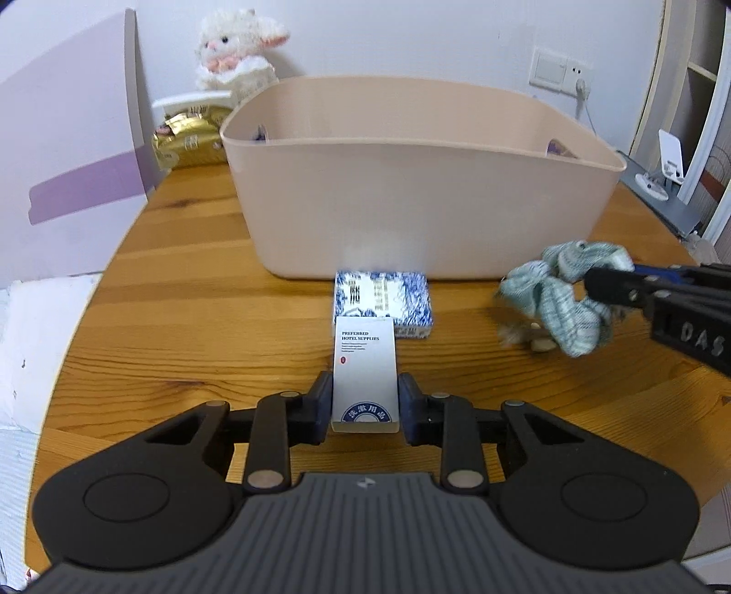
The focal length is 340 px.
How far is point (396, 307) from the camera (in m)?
0.217
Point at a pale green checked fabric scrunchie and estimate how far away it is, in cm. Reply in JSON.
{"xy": [537, 287], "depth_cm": 18.0}
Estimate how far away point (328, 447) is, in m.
0.176
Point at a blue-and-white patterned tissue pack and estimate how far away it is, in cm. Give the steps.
Location: (399, 295)
Endpoints: (334, 303), (430, 305)
Size in the image = sqrt((430 - 334)^2 + (305 - 303)^2) = 96 px
True size ≈ 6.2 cm
Distance from the camera = focal length * true size / size in the image = 340 * 6.2 / 96 = 22.0 cm
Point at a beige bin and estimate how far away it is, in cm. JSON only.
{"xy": [437, 178], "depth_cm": 18.3}
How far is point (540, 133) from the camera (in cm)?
30.7
